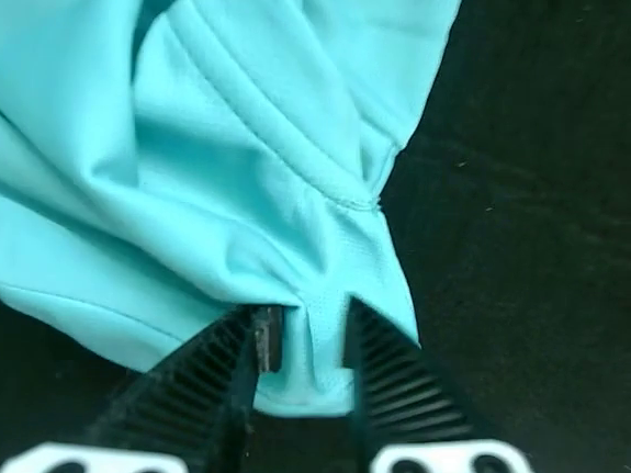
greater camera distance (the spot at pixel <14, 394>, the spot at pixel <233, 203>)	The spot at pixel <14, 394>
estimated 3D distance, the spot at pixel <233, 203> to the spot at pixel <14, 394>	127 millimetres
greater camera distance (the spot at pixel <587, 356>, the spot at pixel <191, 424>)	The spot at pixel <587, 356>
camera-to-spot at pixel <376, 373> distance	101 millimetres
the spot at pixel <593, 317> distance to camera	185 millimetres
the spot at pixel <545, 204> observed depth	174 millimetres
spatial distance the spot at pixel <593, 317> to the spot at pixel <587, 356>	15 millimetres
